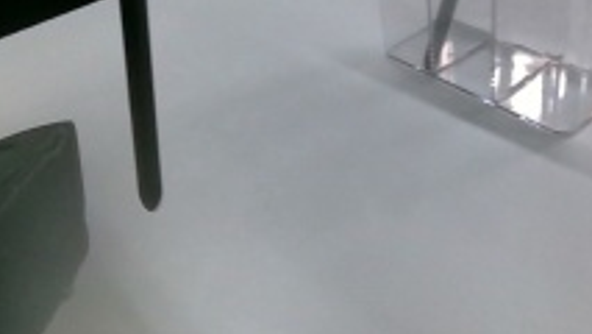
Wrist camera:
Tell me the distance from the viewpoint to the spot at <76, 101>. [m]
approx. 0.386 metres

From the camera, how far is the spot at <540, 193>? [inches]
approx. 10.2 inches

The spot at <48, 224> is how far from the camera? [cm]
approx. 7.9 centimetres

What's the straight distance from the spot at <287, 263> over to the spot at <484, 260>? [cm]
approx. 7.9 centimetres

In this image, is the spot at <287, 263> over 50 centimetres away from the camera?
no

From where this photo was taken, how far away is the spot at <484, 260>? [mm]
approx. 239 millimetres

